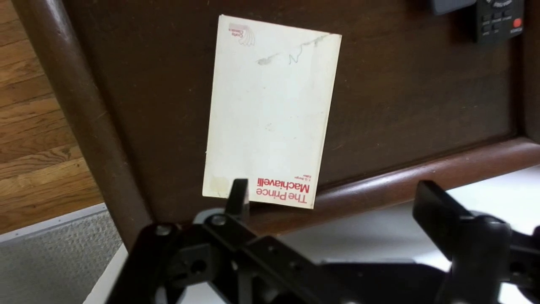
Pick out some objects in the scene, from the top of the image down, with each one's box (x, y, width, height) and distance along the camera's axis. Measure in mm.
1. black remote control: [475, 0, 49, 43]; 311 mm
2. white paperback book: [202, 15, 139, 194]; 327 mm

